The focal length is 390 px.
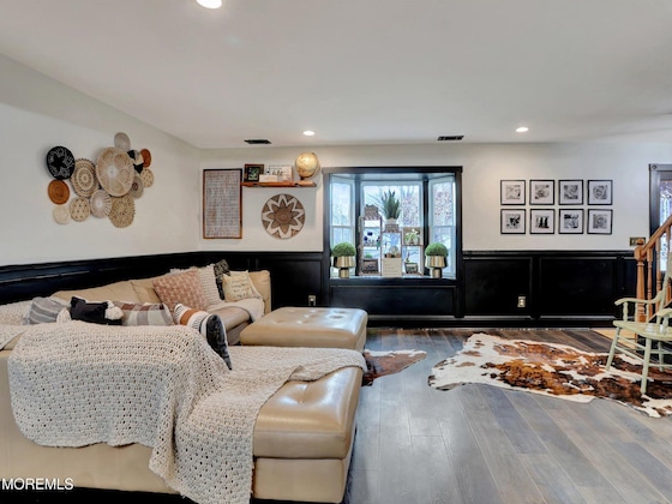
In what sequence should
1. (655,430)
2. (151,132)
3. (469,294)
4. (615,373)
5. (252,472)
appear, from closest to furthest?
(252,472)
(655,430)
(615,373)
(151,132)
(469,294)

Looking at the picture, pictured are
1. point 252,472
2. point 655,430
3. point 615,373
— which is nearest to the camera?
point 252,472

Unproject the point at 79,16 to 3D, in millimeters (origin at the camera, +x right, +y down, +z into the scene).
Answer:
(-1358, -1250, 2049)

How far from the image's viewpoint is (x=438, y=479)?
6.16ft

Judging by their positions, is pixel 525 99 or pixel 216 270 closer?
pixel 525 99

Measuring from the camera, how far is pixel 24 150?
2689 millimetres

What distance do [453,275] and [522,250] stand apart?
3.04ft

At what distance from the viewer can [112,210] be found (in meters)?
3.53

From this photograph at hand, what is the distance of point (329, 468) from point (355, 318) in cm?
199

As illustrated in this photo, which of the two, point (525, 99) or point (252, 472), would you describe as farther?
point (525, 99)

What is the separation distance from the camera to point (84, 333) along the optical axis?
1.60 metres

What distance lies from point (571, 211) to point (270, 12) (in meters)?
4.53

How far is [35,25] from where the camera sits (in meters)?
2.16

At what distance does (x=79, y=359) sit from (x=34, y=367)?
0.63 feet

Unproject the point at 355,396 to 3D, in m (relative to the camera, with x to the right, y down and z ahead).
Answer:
(0.10, 0.70, 1.86)

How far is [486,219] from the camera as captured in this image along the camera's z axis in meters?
5.01

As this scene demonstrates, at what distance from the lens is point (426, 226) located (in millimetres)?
5476

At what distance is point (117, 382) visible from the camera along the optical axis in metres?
1.53

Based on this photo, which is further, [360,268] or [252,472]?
[360,268]

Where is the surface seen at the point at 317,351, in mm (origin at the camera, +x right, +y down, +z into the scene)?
(-115, 611, 2384)

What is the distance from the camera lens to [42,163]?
2830 millimetres

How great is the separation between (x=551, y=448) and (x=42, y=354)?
8.37 feet

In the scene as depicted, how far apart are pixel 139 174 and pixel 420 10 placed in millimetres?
3126
